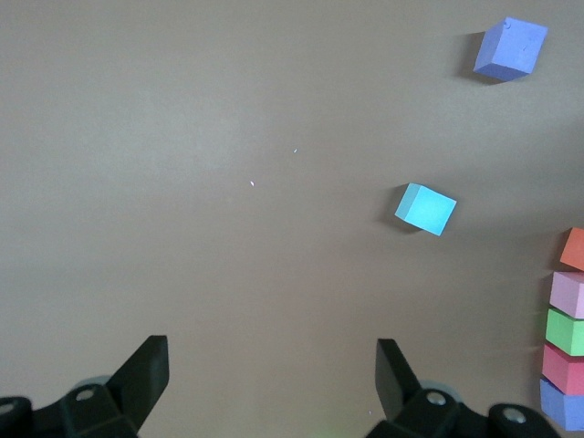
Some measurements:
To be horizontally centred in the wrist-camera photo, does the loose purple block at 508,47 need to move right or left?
left
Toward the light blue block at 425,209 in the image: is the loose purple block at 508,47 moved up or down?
down
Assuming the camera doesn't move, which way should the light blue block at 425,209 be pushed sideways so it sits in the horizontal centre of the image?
left
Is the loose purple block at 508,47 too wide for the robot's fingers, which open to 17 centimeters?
no
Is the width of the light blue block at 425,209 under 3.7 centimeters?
no
